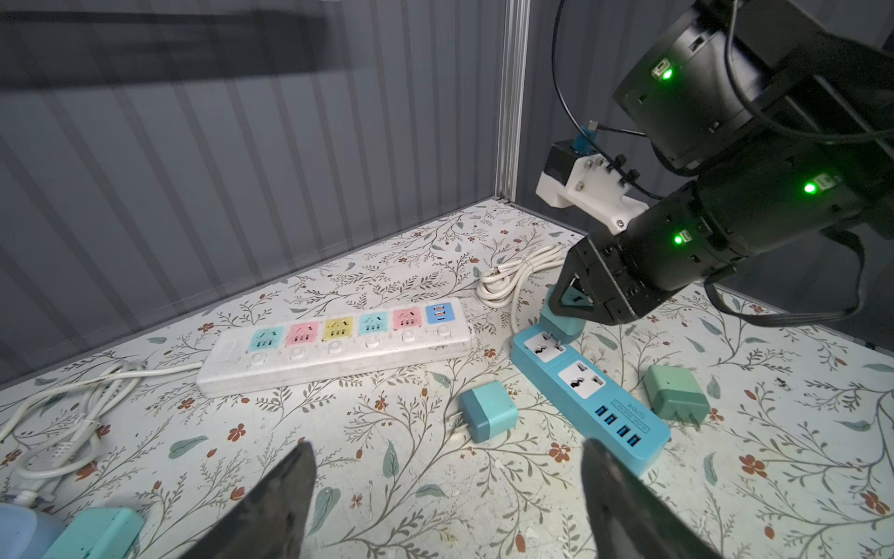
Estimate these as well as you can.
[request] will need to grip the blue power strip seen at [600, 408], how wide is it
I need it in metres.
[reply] The true width of the blue power strip seen at [600, 408] is 0.056 m.
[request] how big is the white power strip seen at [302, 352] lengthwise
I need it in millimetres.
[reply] The longest visible dimension of the white power strip seen at [302, 352] is 299 mm.
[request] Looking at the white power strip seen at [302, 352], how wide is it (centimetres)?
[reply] A gripper closing on the white power strip seen at [302, 352] needs an opening of about 7.4 cm.
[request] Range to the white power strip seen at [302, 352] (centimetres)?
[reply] From where the picture was taken, the white power strip seen at [302, 352] is about 35.3 cm away.
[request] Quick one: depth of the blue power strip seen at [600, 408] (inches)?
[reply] From the lens, the blue power strip seen at [600, 408] is about 11.5 in away.
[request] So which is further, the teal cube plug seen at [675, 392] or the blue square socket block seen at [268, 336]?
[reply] Between the teal cube plug seen at [675, 392] and the blue square socket block seen at [268, 336], the more distant from the lens is the blue square socket block.
